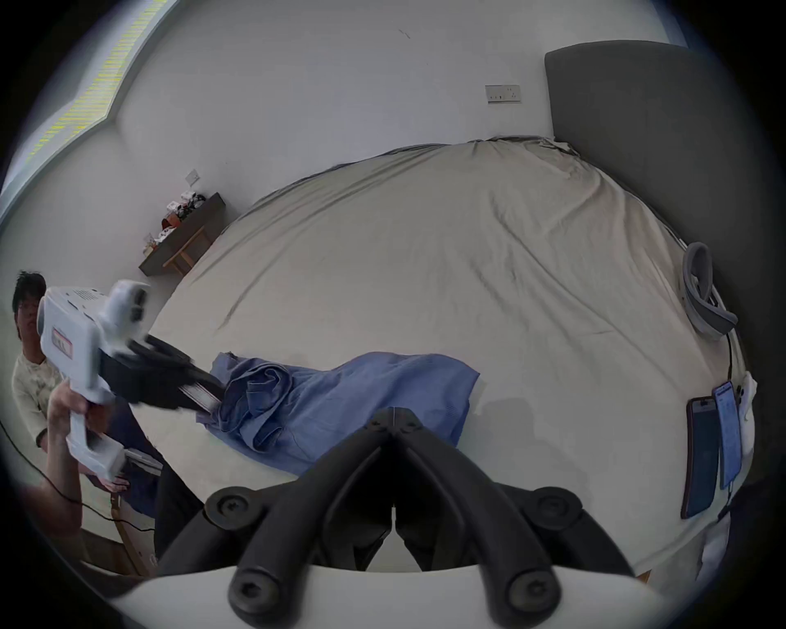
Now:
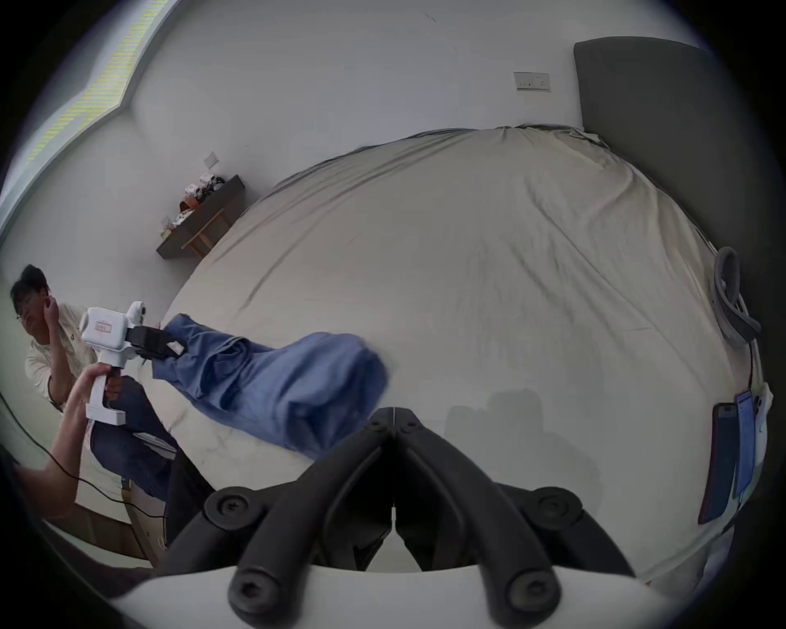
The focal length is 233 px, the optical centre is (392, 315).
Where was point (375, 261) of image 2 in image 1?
[343, 280]
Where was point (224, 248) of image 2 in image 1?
[205, 266]
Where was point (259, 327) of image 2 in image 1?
[239, 345]
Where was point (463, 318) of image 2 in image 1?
[421, 332]
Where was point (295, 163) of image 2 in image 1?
[274, 180]
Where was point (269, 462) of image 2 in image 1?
[248, 470]
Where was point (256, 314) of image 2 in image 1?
[234, 333]
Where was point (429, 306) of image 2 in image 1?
[390, 321]
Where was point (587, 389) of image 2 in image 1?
[542, 394]
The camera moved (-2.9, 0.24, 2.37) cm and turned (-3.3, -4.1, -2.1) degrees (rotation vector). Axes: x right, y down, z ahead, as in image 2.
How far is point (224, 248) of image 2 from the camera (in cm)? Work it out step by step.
In image 1: (205, 266)
Lens distortion: too large to triangulate
Depth ≈ 85.3 cm
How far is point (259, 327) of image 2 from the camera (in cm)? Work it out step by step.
In image 1: (239, 345)
Lens distortion: too large to triangulate
Depth ≈ 40.7 cm
